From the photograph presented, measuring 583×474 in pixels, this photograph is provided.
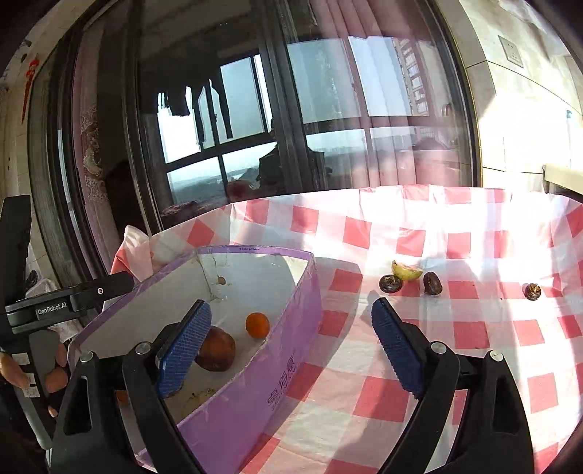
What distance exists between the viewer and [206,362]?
0.812 feet

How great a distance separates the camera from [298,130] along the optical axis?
49.4 cm

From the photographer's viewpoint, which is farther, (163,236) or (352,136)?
(352,136)

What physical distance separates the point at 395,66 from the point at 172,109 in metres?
0.70

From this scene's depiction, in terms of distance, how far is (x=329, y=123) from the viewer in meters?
0.53

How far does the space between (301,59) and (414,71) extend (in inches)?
12.93

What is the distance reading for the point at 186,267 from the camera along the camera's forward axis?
0.38m

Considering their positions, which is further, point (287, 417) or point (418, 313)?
point (418, 313)

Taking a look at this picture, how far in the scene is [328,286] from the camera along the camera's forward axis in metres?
0.43

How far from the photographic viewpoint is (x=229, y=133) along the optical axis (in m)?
0.58

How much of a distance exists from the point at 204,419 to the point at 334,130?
624 mm

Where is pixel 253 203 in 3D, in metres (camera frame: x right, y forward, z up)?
(-0.089, 0.503, 0.089)

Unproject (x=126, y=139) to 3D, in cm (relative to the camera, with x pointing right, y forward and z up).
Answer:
(-55.9, 54.7, 34.7)

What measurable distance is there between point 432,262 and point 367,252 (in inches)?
5.50

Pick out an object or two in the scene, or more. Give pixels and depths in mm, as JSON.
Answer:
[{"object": "purple-rimmed box", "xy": [292, 321], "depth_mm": 220}, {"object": "checked cloth", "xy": [456, 328], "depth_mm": 246}]

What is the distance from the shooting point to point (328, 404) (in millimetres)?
203

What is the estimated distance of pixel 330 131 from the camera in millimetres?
540

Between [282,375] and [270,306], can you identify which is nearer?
[282,375]
